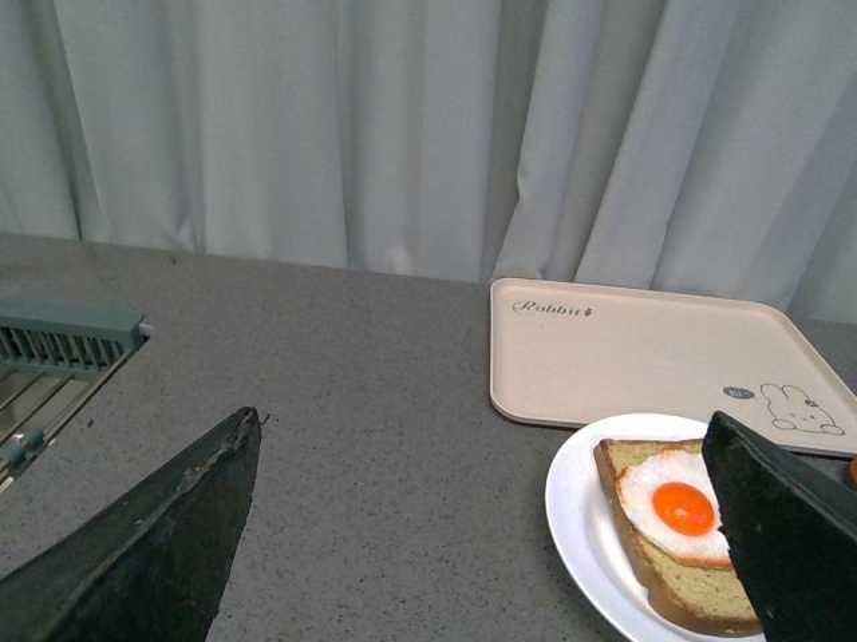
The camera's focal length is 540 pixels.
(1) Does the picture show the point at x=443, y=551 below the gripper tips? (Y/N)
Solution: Y
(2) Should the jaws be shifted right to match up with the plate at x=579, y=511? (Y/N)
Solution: Y
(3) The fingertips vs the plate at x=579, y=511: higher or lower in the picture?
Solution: higher
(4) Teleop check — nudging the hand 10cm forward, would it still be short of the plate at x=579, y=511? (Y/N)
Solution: Y
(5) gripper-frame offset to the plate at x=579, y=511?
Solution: right by 10.2cm; down by 24.8cm; forward by 19.5cm
